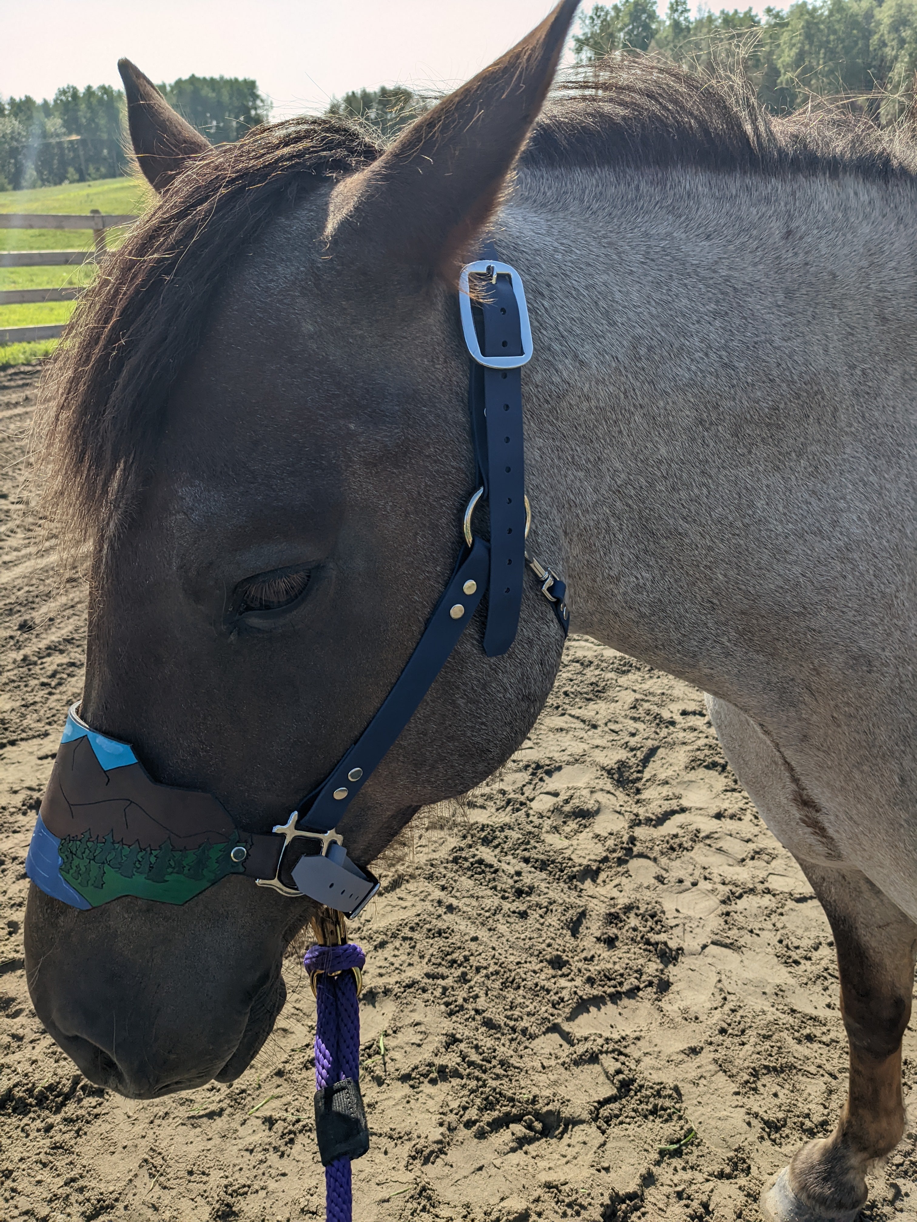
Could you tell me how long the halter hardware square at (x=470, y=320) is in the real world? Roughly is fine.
0.06 metres.
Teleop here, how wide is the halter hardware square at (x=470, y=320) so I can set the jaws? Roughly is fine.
0.04 metres.
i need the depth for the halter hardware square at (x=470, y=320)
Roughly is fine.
0.50 metres.
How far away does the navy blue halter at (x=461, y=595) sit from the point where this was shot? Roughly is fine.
0.52 metres.
